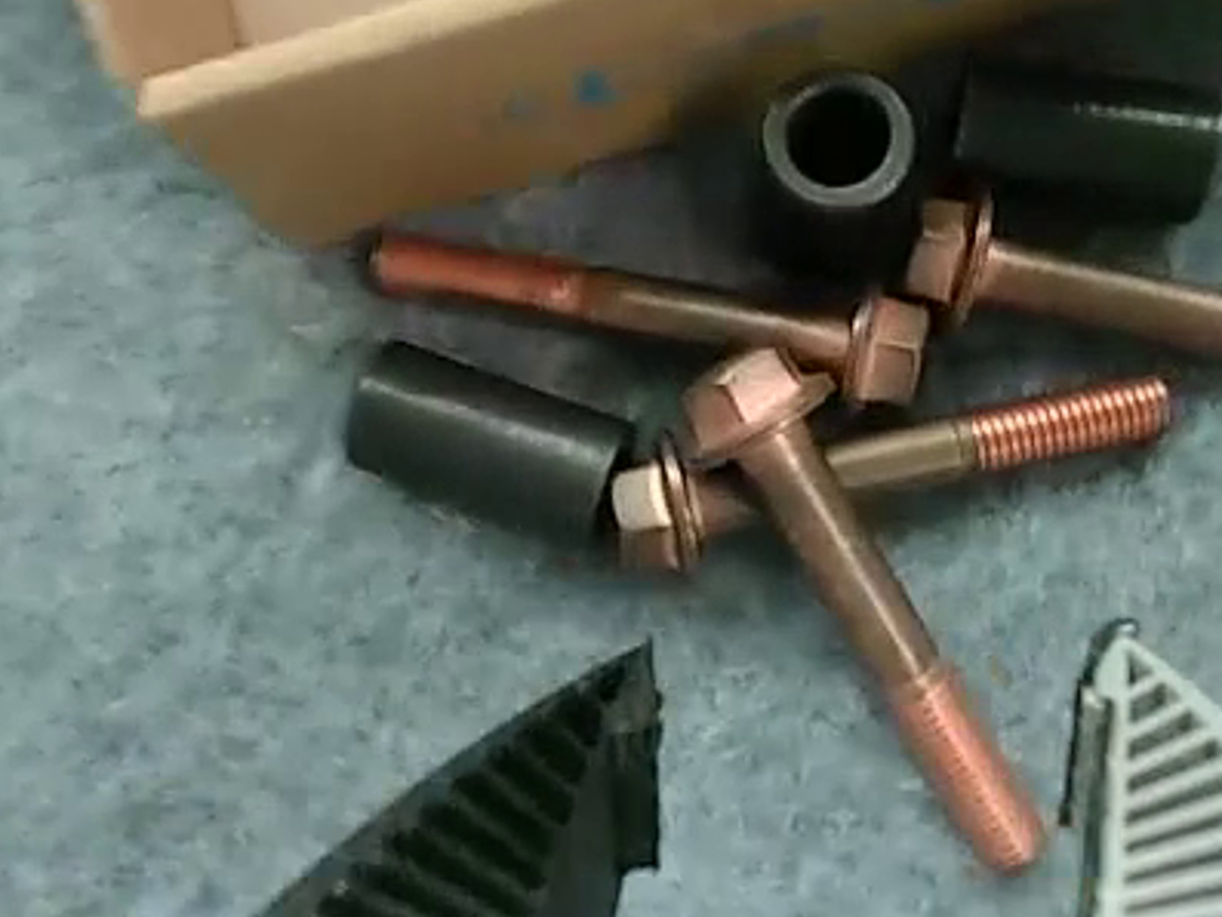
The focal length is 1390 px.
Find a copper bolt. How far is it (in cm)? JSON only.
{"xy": [749, 404], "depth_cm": 16.7}
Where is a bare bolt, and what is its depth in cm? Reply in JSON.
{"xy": [872, 352], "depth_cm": 17.6}
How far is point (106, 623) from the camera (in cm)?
18.8
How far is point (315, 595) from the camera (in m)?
0.188
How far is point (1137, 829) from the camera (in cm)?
10.3
